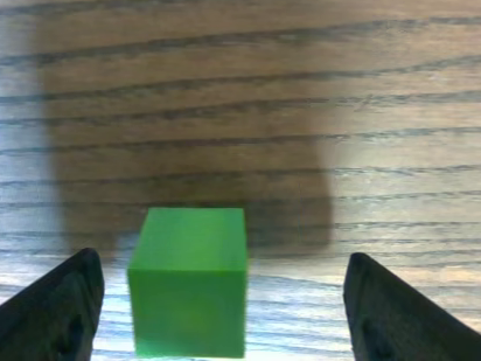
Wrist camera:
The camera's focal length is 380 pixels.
Distance from the claw tips to the green cube at pixel (190,280) is estimated at 18 millimetres.
